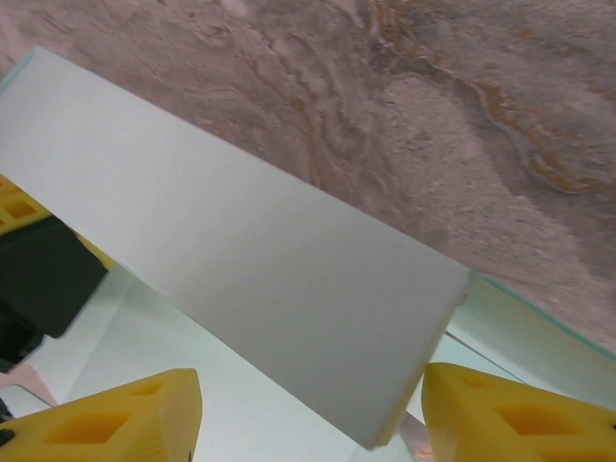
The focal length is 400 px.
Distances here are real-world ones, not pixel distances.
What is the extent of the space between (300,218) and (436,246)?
0.169 meters

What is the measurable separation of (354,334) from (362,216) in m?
0.024

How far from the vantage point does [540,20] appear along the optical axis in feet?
0.759

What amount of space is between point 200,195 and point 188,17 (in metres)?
0.269

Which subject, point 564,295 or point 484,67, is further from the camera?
point 484,67

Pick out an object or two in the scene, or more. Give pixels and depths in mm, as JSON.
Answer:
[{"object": "raised panel", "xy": [233, 284], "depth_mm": 85}]

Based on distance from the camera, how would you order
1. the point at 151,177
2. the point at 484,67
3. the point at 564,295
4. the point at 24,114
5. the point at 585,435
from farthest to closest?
the point at 484,67, the point at 564,295, the point at 24,114, the point at 151,177, the point at 585,435

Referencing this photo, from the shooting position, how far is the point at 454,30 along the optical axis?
245 millimetres

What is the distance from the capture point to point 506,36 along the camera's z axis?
9.29 inches

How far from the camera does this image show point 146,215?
9.7 centimetres

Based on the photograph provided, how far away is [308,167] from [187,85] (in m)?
0.117

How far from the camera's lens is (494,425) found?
0.210 ft

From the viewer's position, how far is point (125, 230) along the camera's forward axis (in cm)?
9.7

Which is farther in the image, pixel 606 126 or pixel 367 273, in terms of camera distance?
pixel 606 126

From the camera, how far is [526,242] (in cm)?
22.3

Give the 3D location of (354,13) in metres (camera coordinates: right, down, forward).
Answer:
(0.031, -0.144, 0.265)

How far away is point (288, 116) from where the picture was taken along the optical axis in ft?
0.894

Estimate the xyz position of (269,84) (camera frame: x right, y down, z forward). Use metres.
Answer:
(-0.027, -0.102, 0.279)
